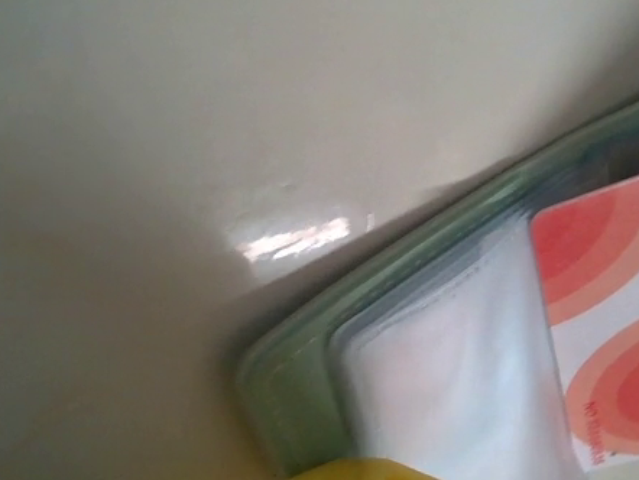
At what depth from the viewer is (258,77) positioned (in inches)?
2.63

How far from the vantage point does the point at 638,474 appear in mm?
203

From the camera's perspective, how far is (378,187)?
0.271 ft

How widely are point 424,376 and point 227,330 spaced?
1.44 inches

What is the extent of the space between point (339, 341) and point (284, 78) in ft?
0.12

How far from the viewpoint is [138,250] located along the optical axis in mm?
67

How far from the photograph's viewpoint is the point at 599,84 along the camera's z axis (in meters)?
0.10

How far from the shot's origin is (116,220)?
0.210 feet

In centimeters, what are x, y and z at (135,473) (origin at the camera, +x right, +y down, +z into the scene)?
(-2.5, 3.2, 7.7)

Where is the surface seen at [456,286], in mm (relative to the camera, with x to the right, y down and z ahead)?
(23, 8, 93)

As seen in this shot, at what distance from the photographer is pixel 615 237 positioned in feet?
0.32

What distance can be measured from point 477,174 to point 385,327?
3.0 centimetres

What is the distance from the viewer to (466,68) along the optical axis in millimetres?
83

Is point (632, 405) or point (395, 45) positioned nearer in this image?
point (395, 45)

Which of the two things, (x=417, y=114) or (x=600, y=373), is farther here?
(x=600, y=373)

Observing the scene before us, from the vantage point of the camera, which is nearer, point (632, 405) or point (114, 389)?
point (114, 389)

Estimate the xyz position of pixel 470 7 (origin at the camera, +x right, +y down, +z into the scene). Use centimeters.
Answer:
(2.1, -3.2, 8.0)

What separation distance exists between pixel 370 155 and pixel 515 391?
0.194 feet

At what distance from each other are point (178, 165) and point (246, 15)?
0.02 metres

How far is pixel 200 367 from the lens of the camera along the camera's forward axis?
0.253 ft

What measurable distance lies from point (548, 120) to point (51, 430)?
0.293 ft
